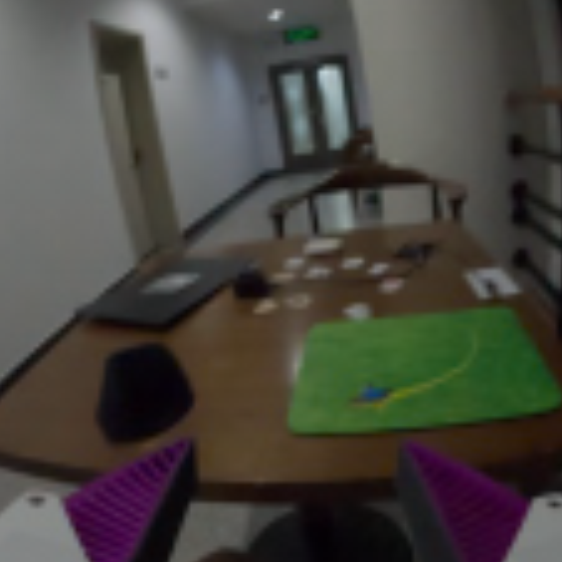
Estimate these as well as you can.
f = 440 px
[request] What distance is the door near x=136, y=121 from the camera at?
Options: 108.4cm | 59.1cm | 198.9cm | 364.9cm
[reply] 364.9cm
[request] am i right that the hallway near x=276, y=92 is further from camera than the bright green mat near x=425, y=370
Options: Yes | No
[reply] Yes
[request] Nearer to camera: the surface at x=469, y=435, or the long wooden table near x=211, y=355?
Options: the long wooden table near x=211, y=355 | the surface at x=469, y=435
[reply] the surface at x=469, y=435
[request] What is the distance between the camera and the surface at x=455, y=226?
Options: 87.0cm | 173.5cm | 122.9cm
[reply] 87.0cm
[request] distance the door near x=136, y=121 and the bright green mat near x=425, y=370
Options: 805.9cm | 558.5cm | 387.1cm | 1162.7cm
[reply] 387.1cm
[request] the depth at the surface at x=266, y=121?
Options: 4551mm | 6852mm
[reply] 6852mm
